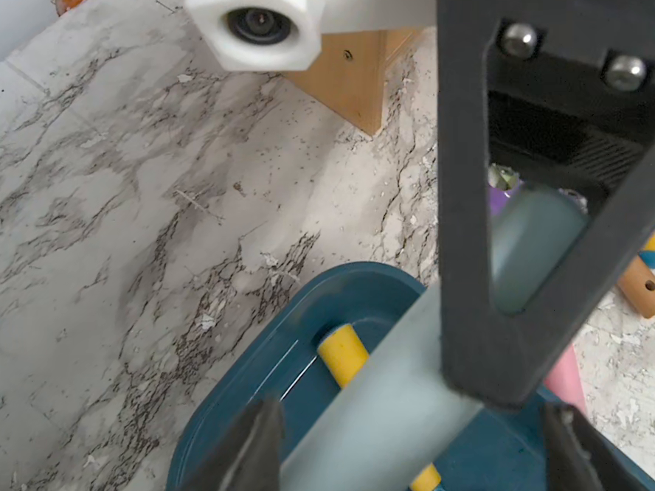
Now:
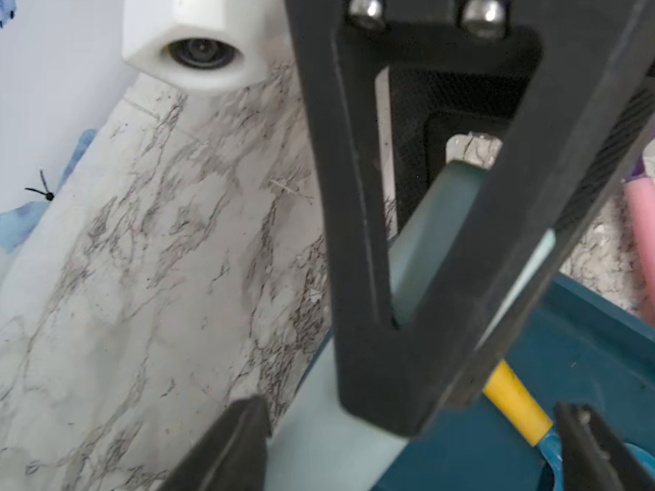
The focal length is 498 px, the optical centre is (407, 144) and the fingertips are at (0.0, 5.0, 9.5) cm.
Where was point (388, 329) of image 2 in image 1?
[497, 314]
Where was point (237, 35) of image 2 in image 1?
[309, 21]
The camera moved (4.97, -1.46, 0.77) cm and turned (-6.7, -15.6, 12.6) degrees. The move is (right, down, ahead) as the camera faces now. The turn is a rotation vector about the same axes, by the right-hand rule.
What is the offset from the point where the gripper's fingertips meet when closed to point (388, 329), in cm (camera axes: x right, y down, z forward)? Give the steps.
Match in image 1: (497, 314)
Lens distortion: small
Corrected for the turn = (497, 314) rotated by (6.7, 15.6, -12.6) degrees = (674, 224)
Shift in x = 674 - 388 = 286 px
Pixels from centre = 674 - 407 = 267 px
Depth = (focal length * move right - pixels from centre * move ahead) / shift = (498 * 4.97 - 267 * 0.77) / 286 = (2475.06 - 205.59) / 286 = 2269.47 / 286 = 7.9 cm
Right of the camera = (x - centre x) * depth / focal length = (388 - 407) * 7.9 / 498 = -0.3 cm
Down from the camera = (y - centre y) * depth / focal length = (329 - 144) * 7.9 / 498 = 2.9 cm
From the fingertips = (right, down, depth) - fingertips = (-0.3, 2.9, 7.9) - (0.0, 5.0, 9.5) = (-0.3, -2.1, -1.6) cm
Between the fingers? no
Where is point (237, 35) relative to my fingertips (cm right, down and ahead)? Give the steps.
Match in image 1: (309, 21)
Lens distortion: small
Corrected for the turn = (309, 21) rotated by (6.7, 15.6, -12.6) degrees = (413, -29)
Shift in x = 413 - 237 = 176 px
Pixels from centre = 413 - 407 = 6 px
Depth = (focal length * move right - pixels from centre * move ahead) / shift = (498 * 4.97 - 6 * 0.77) / 176 = (2475.06 - 4.62) / 176 = 2470.44 / 176 = 14.0 cm
Right of the camera ~ -4.8 cm
Down from the camera ~ -2.9 cm
From the fingertips = (right, down, depth) - fingertips = (-4.8, -2.9, 14.0) - (0.0, 5.0, 9.5) = (-4.8, -7.9, 4.5) cm
Between the fingers? no
